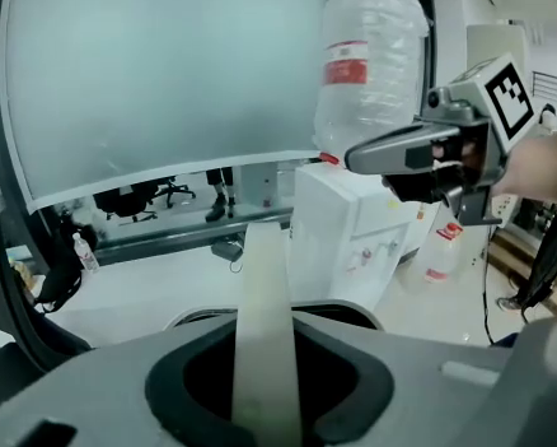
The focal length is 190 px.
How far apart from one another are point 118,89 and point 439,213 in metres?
2.148

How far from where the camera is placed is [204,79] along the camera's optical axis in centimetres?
66.0

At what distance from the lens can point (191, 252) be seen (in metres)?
0.908

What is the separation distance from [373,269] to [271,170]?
0.907 m

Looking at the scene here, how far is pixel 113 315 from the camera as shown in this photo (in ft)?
1.989

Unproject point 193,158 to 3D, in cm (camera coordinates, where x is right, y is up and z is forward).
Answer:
(-38.8, 30.1, 80.8)

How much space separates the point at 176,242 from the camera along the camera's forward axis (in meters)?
0.910

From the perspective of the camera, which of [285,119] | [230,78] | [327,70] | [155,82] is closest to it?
[327,70]

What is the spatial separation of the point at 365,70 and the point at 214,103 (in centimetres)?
64.4

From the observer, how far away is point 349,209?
40.9 cm

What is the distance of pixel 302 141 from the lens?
989mm

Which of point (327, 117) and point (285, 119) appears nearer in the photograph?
point (327, 117)

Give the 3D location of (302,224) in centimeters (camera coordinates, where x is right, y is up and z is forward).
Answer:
(8.0, -0.4, 65.1)

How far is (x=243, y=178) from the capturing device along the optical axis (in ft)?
4.195

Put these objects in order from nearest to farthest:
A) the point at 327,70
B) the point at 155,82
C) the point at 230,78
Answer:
the point at 327,70, the point at 155,82, the point at 230,78

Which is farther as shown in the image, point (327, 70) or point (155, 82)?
point (155, 82)

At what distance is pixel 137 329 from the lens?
2.262ft

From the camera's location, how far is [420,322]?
972 millimetres

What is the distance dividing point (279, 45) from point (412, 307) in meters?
1.663

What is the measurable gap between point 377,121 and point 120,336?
4.236 ft

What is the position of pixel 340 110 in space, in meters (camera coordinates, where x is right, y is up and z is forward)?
(0.151, 0.270, 0.412)

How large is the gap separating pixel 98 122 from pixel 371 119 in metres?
0.998

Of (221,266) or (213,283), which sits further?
(221,266)
